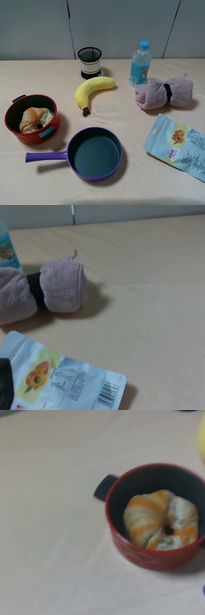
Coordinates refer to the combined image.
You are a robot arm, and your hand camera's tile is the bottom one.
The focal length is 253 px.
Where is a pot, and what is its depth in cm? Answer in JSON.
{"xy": [149, 559], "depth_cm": 36.5}
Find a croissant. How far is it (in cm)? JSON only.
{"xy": [161, 520], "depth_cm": 40.4}
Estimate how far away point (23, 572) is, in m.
0.432
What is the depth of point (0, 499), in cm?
52.3
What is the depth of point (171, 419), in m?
0.537
